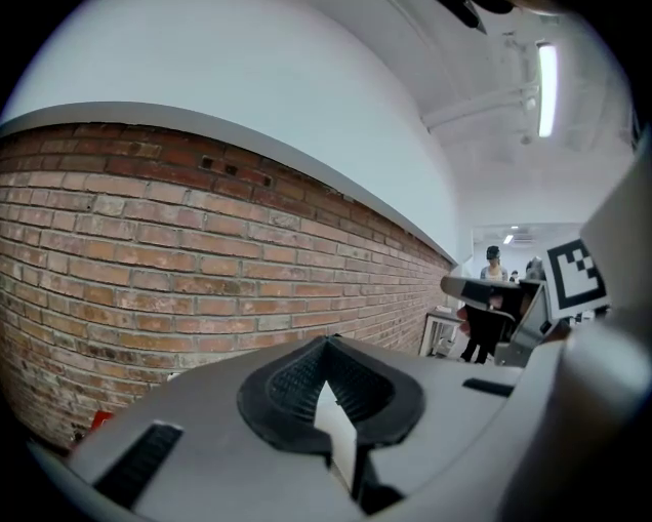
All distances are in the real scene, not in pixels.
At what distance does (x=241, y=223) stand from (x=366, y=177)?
1.577ft

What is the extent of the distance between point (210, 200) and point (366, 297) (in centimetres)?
78.4

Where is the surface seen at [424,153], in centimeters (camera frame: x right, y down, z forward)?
(88.1, -96.4, 107.7)

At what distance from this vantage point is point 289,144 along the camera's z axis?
1.174 feet

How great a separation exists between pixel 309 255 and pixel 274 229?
16.1 cm

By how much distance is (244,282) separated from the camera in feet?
1.438

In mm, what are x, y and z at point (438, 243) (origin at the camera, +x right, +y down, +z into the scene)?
(1003, -156, 1204)

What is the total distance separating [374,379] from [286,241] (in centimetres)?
50.0

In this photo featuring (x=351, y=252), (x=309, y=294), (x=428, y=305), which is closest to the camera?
(x=309, y=294)

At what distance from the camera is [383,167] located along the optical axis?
2.076ft

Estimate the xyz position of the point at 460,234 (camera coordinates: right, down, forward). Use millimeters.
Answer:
(2582, -513, 2394)

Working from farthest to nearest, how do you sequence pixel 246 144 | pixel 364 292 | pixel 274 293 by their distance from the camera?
pixel 364 292
pixel 274 293
pixel 246 144

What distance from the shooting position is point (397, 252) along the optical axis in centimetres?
98.8

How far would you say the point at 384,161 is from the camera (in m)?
0.639

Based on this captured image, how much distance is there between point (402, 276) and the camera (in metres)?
1.046

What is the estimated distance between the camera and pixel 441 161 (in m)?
1.546

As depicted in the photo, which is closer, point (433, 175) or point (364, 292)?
point (364, 292)

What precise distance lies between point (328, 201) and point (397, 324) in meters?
0.982

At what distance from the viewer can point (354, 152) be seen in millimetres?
509

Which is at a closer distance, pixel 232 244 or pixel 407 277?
pixel 232 244

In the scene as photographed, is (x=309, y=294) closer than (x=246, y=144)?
No

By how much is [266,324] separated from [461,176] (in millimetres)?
4117

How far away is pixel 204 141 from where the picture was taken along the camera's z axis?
12.97 inches
